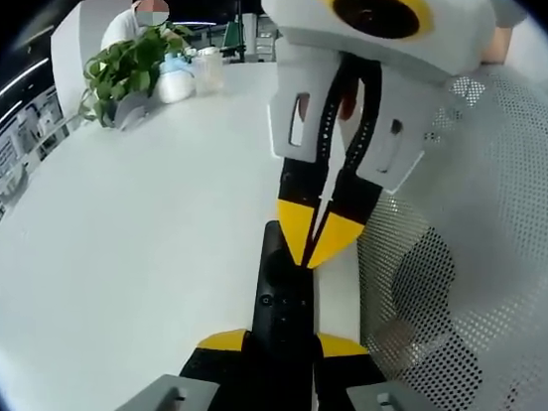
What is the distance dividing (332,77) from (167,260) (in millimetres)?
174

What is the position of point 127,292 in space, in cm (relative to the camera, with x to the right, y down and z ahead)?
(-12.5, 6.8, 13.4)

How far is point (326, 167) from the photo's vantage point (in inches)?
3.98

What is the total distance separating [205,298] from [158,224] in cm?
9.6

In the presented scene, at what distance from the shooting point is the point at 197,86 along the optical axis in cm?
49.5

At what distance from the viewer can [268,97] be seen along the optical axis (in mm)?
471

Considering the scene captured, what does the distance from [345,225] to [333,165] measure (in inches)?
6.29

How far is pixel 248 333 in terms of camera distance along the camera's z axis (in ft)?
0.32

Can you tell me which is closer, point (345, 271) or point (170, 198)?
point (345, 271)

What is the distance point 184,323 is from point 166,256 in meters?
0.06

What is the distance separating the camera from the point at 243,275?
0.489 ft

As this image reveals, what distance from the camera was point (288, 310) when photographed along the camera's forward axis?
0.12 metres

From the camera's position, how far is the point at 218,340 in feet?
0.26

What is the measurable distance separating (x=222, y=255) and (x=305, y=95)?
130 mm

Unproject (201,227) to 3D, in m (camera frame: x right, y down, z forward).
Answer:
(-0.067, 0.019, 0.182)

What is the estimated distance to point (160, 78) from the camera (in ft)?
1.44

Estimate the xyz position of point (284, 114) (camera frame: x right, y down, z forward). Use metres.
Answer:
(0.005, -0.044, 0.094)

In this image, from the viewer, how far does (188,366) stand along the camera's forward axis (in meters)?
0.06

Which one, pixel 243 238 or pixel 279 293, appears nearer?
pixel 279 293

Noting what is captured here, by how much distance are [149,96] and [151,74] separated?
6.2cm

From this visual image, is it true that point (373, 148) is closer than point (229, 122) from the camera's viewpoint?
Yes

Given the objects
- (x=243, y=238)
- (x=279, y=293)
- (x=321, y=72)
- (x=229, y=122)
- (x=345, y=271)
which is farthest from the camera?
(x=229, y=122)

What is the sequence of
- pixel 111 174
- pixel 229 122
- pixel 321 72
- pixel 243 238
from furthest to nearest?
pixel 229 122, pixel 111 174, pixel 243 238, pixel 321 72
